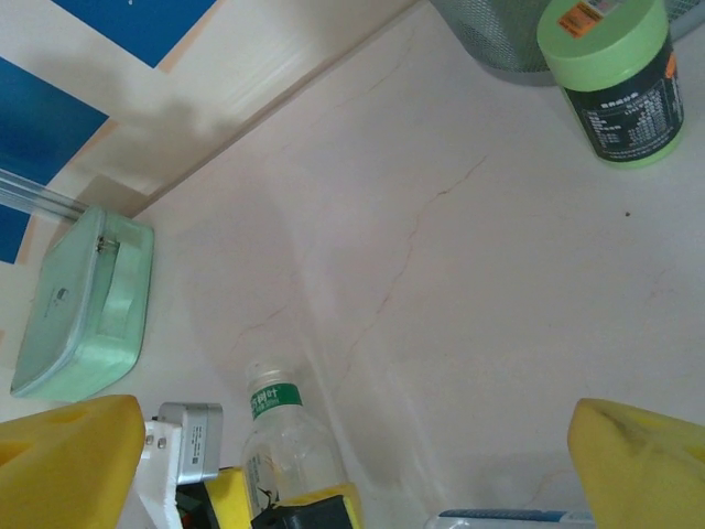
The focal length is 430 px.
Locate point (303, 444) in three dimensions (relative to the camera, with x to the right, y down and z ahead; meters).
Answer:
(-0.034, 0.132, 0.317)

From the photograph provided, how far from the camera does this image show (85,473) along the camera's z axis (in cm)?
7.7

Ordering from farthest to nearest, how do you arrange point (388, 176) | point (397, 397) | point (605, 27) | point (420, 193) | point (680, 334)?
point (388, 176) > point (420, 193) > point (397, 397) > point (680, 334) > point (605, 27)

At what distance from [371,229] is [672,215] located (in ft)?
0.716

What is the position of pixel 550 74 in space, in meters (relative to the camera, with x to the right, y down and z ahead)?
(0.141, -0.134, 0.303)

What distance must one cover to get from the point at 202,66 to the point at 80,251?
321mm

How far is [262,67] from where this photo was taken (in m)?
0.555

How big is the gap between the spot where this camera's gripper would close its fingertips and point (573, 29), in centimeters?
20.0

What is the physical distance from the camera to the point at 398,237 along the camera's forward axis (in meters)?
0.363

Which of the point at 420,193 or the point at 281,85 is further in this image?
the point at 281,85

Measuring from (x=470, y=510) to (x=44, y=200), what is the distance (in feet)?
2.790

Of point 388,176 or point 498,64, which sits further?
point 388,176

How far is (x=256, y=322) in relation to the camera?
45.0cm

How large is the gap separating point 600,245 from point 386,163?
0.666 ft

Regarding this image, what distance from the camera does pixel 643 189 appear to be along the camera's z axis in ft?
0.827

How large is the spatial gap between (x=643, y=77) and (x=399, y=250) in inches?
7.88

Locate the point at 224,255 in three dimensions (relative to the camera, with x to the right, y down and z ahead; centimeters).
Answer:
(-15.6, -1.2, 53.6)

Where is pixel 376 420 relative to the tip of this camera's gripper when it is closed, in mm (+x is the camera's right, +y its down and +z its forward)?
(18, 81, 225)

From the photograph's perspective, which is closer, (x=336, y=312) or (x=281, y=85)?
(x=336, y=312)

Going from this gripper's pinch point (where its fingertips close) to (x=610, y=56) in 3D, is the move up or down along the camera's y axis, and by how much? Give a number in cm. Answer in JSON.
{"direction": "up", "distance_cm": 12.4}

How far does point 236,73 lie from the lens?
1.842 feet

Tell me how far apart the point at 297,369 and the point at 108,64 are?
46.1 centimetres

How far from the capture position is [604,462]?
0.271 feet

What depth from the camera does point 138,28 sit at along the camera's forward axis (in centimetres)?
50.2

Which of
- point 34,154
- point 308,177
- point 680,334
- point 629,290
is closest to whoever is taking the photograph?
point 680,334

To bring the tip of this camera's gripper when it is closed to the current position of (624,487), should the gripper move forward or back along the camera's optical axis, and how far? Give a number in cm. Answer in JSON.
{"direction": "back", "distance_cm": 1.7}

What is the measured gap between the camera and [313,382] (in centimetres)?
37.1
